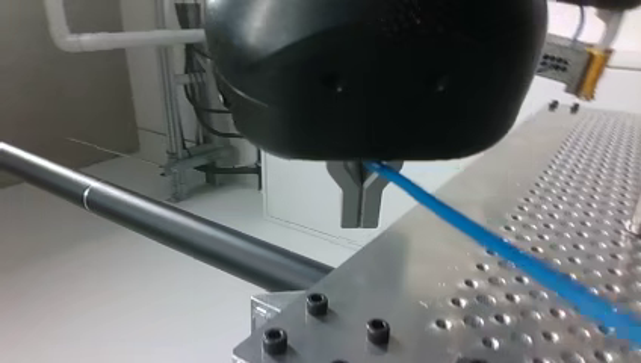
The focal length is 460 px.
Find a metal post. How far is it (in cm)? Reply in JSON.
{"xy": [257, 260], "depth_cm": 30.3}
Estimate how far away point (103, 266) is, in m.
1.468
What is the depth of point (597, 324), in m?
0.206
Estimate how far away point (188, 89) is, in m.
1.910
